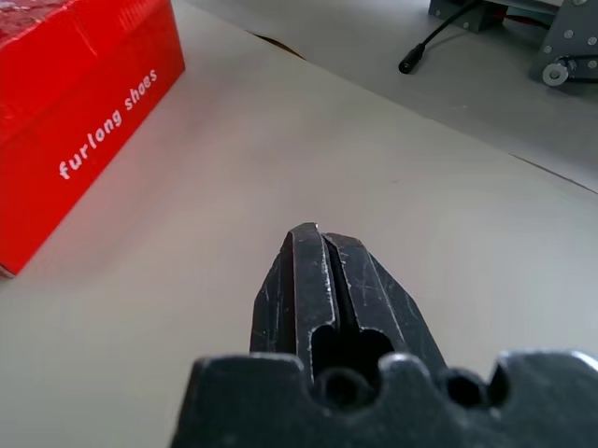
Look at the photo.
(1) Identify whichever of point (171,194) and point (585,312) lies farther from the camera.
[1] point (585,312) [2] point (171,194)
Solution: [2]
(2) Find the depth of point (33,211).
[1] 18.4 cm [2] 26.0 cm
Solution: [1]
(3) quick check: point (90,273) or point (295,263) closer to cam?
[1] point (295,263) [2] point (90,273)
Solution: [1]
